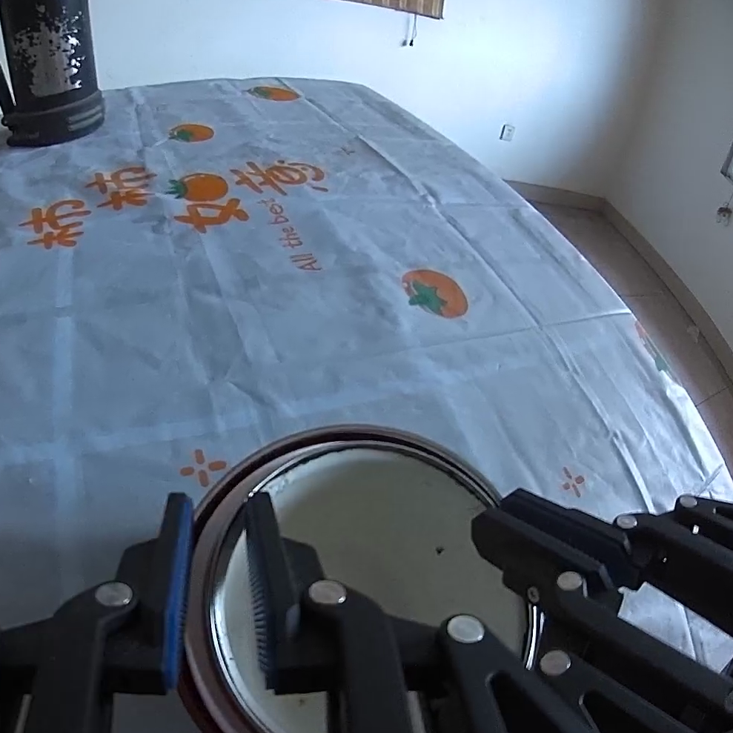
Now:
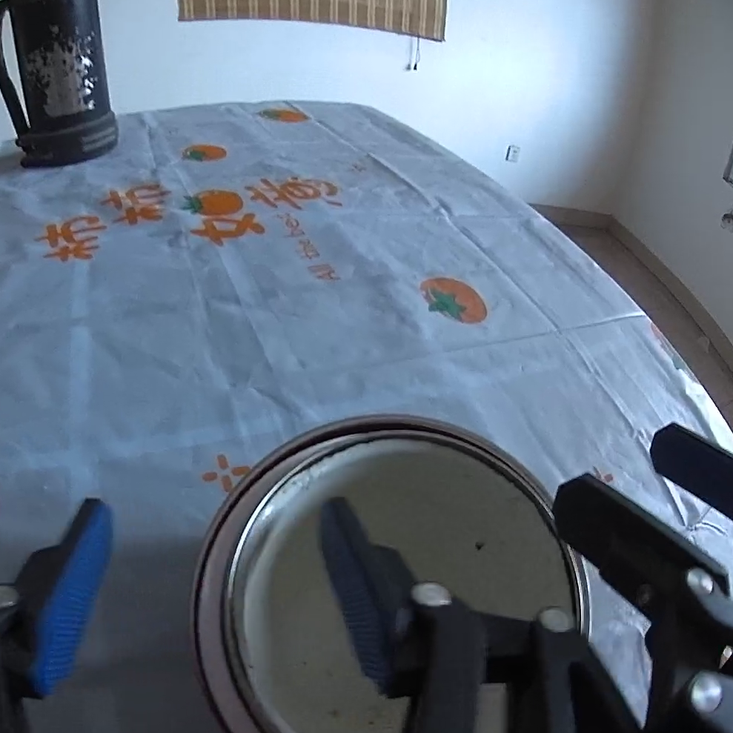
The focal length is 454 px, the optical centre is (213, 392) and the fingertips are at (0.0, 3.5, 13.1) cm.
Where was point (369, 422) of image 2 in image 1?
[339, 430]
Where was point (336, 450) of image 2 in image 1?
[310, 457]
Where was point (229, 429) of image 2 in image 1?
[207, 423]
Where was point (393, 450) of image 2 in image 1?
[361, 458]
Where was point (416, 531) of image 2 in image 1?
[381, 535]
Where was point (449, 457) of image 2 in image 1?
[412, 466]
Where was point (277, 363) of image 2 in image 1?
[255, 356]
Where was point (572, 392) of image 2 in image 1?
[548, 391]
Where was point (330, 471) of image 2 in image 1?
[303, 477]
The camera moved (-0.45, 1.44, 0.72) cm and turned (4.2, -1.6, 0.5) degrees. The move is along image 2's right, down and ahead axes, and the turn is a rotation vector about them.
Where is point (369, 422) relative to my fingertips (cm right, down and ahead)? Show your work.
Same point in image 1: (339, 430)
Lens distortion: small
Corrected for the turn = (339, 430) rotated by (-4.2, 1.6, -0.5) degrees = (354, 463)
Parallax in y = 463 − 422 = 41 px
Pixels from centre = 463 − 392 = 71 px
Depth = (focal length × move down − pixels from centre × move ahead) ÷ parallax = (454 × 1.44 − 71 × 0.72) ÷ 41 = (653.76 − 51.12) ÷ 41 = 602.64 ÷ 41 = 14.7 cm
Right of the camera ≈ 5.3 cm
Down from the camera ≈ 1.0 cm
From the fingertips = (right, down, depth) − fingertips = (5.3, 1.0, 14.7) − (0.0, 3.5, 13.1) = (5.3, -2.5, 1.6) cm
Between the fingers? no
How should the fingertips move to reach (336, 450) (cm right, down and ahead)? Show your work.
Same point in image 1: (310, 457)
Lens distortion: small
Corrected for the turn = (310, 457) rotated by (-4.2, 1.6, -0.5) degrees = (325, 491)
Parallax in y = 491 − 450 = 41 px
Pixels from centre = 491 − 392 = 99 px
Depth = (focal length × move down − pixels from centre × move ahead) ÷ parallax = (454 × 1.44 − 99 × 0.72) ÷ 41 = (653.76 − 71.28) ÷ 41 = 582.48 ÷ 41 = 14.2 cm
Right of the camera ≈ 4.0 cm
Down from the camera ≈ 1.9 cm
From the fingertips = (right, down, depth) − fingertips = (4.0, 1.9, 14.2) − (0.0, 3.5, 13.1) = (4.0, -1.6, 1.1) cm
Between the fingers? maybe
